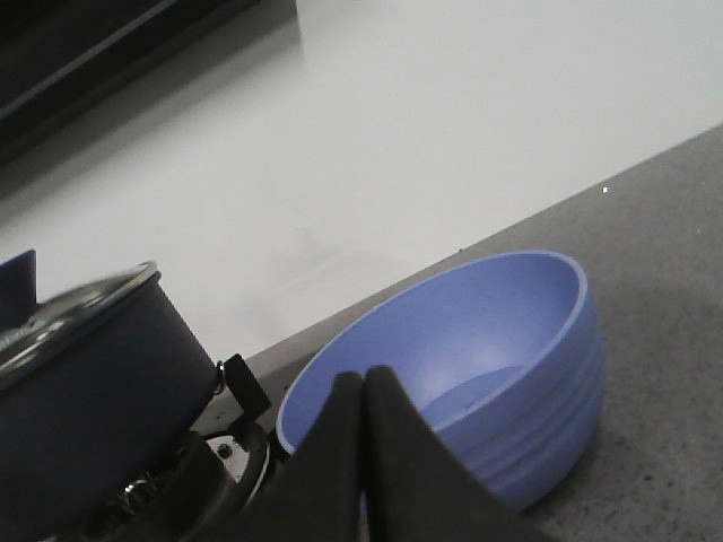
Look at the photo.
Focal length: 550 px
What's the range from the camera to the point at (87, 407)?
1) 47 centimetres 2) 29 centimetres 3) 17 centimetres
2) 29 centimetres
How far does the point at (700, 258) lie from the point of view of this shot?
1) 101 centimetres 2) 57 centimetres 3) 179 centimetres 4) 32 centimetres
4) 32 centimetres
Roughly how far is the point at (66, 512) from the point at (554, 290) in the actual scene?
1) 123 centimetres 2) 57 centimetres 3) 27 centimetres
3) 27 centimetres
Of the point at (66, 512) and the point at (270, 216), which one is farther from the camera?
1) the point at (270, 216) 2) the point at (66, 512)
1) the point at (270, 216)
